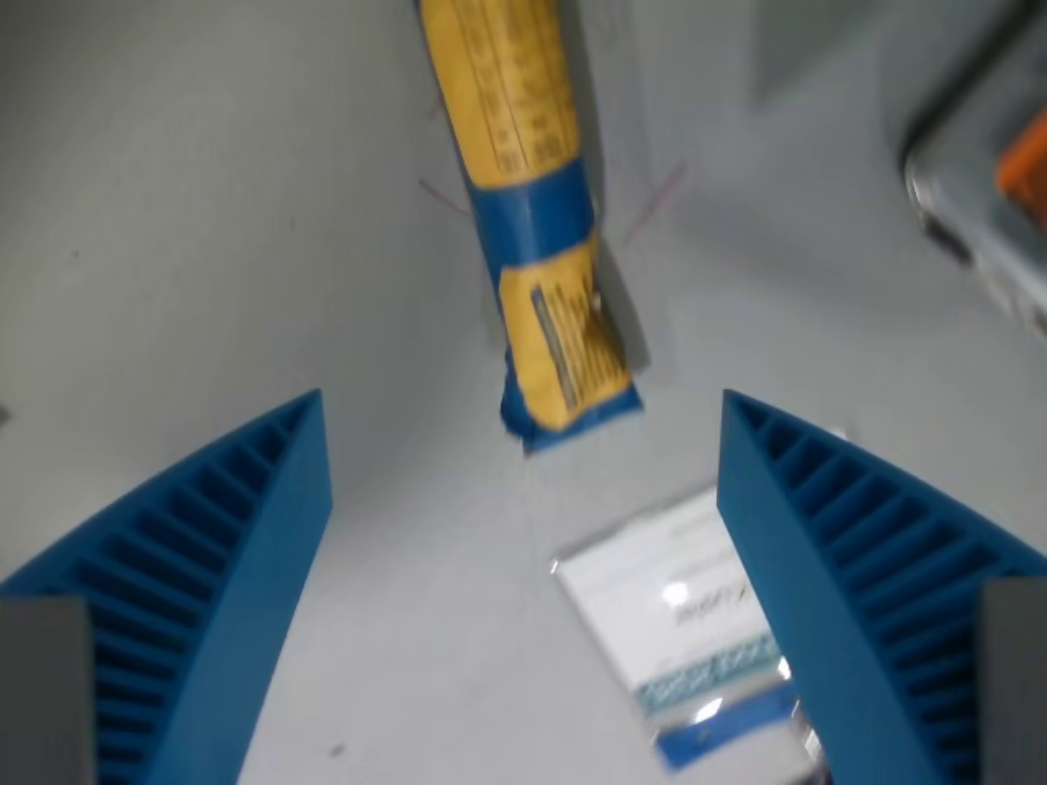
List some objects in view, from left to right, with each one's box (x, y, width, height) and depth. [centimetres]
1. yellow blue snack wrapper: [416, 0, 225, 450], 23.7 cm
2. white blue plastic packet: [553, 487, 245, 283], 33.4 cm

